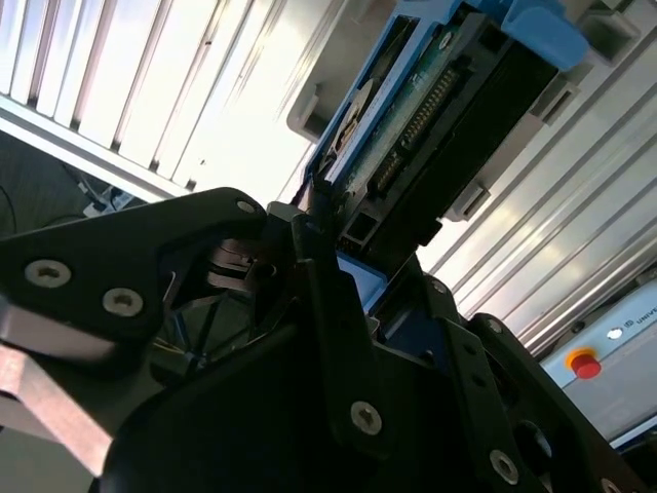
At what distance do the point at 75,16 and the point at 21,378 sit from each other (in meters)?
0.383

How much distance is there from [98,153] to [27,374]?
1.299ft

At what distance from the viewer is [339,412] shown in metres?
0.066

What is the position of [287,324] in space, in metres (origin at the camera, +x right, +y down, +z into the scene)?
(-0.009, 0.018, 0.091)

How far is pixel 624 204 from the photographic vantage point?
16.67 inches

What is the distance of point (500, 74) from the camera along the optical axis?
105 millimetres

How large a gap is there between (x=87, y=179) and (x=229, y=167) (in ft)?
3.761

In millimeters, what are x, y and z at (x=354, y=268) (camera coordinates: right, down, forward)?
(9, 8, 130)

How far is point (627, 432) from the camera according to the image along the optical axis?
575 millimetres

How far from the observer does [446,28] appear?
4.74 inches

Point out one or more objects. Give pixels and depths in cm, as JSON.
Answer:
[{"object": "disk", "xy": [431, 114], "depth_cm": 11.4}]

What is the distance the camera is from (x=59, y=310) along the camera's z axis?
0.206 feet

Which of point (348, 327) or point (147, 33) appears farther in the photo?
point (147, 33)

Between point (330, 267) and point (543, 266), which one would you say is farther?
point (543, 266)

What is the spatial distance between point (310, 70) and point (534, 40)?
0.290m

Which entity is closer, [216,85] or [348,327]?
[348,327]

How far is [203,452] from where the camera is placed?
0.058m

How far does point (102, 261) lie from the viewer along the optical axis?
0.075m
